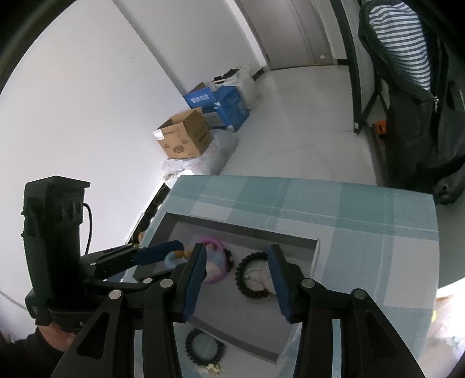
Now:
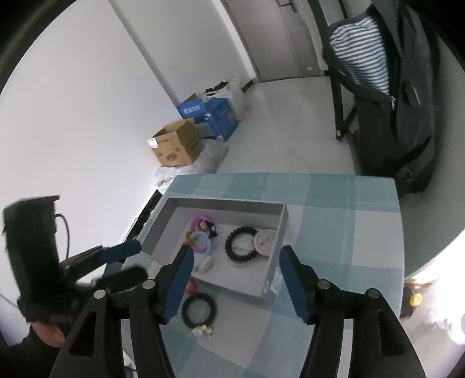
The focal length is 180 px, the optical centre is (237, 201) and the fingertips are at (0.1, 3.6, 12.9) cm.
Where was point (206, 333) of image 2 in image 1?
[213, 372]
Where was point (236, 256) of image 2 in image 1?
[249, 291]
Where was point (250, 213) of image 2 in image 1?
[271, 241]
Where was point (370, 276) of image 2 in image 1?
[402, 318]
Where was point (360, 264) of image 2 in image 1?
[393, 304]
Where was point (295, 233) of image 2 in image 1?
[323, 263]
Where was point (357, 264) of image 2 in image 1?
[390, 305]
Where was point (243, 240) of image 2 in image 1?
[258, 269]
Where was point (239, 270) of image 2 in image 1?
[252, 309]
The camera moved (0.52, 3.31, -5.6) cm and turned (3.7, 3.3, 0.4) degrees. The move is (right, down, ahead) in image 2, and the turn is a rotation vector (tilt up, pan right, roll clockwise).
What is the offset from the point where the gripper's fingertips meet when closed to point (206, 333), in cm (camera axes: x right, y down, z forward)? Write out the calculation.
Match in image 1: (213, 372)
Lens distortion: too large to triangulate
Depth by eye ≈ 16.6 cm
Right of the camera ≈ -3.5 cm
Down from the camera ≈ 15.3 cm
Offset = (right, down, depth) - fingertips = (-3.5, 15.3, 16.6) - (0.1, 3.6, 12.9) = (-3.6, 11.7, 3.7) cm
If I closed now, would that point be between the fingertips? no
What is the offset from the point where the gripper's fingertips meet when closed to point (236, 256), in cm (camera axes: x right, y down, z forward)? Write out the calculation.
Match in image 1: (249, 291)
Lens distortion: too large to triangulate
Depth by eye ≈ 21.6 cm
Right of the camera ≈ -0.1 cm
Down from the camera ≈ 6.8 cm
Offset = (right, down, depth) - fingertips = (-0.1, 6.8, 21.6) - (0.1, 3.6, 12.9) = (-0.2, 3.2, 8.7) cm
If I closed now, would that point be between the fingertips? no
